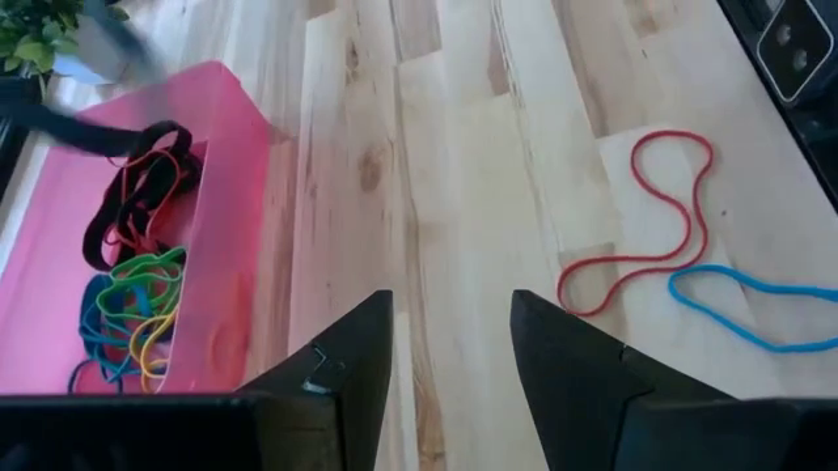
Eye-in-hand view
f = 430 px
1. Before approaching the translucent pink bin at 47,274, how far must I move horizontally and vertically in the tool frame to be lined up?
Move 32.2 centimeters to the left and 9.1 centimeters down.
